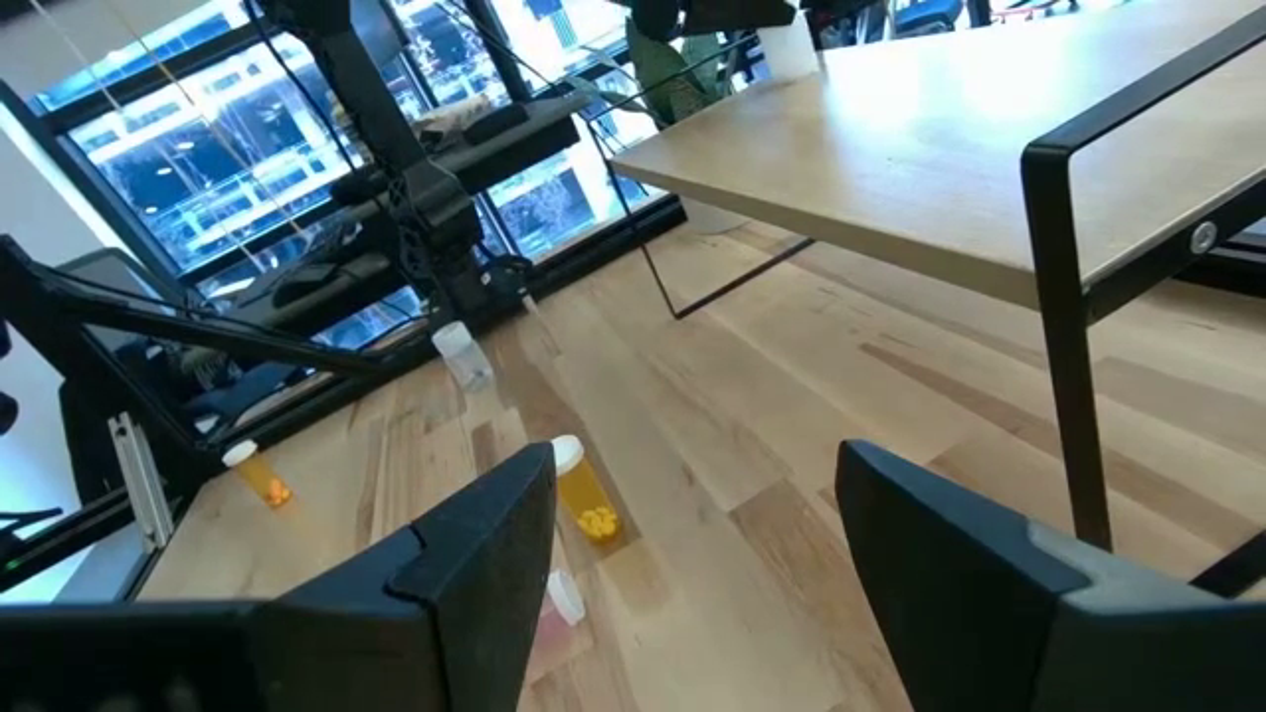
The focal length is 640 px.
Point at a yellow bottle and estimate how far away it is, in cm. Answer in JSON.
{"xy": [582, 493], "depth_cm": 34.2}
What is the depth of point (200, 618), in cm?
3.5
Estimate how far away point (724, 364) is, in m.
0.464
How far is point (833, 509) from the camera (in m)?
0.314
